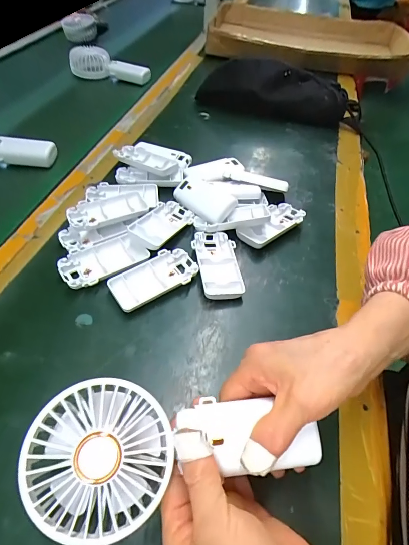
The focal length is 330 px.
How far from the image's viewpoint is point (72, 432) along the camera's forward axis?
197mm

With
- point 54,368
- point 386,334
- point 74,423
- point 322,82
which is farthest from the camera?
point 322,82

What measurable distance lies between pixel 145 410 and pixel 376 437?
198mm

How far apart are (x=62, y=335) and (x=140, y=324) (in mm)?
74

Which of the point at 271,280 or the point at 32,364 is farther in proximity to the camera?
the point at 271,280

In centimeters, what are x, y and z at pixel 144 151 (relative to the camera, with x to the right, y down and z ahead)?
(-9.4, -19.0, 52.0)

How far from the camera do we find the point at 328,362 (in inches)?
8.01

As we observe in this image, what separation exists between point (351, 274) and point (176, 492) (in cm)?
29.9

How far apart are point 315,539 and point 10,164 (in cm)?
60.0

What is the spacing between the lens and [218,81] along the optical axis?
24.86 inches

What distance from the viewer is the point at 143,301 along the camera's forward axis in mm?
339

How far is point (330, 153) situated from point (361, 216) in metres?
0.178

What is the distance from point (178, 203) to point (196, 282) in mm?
130

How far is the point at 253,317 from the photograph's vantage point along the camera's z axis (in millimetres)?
349

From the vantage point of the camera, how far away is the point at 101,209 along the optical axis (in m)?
0.419

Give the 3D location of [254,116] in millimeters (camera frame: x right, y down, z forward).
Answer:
(99, -309, 658)

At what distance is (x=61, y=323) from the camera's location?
1.084 feet

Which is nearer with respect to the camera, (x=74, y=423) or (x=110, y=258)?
(x=74, y=423)

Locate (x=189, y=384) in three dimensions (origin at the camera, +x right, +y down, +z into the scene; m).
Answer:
(-0.014, 0.100, 0.296)

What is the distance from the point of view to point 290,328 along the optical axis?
1.128ft

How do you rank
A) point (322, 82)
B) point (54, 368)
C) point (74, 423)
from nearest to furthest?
point (74, 423)
point (54, 368)
point (322, 82)

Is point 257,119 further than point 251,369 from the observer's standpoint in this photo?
Yes

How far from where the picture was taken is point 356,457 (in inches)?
10.43
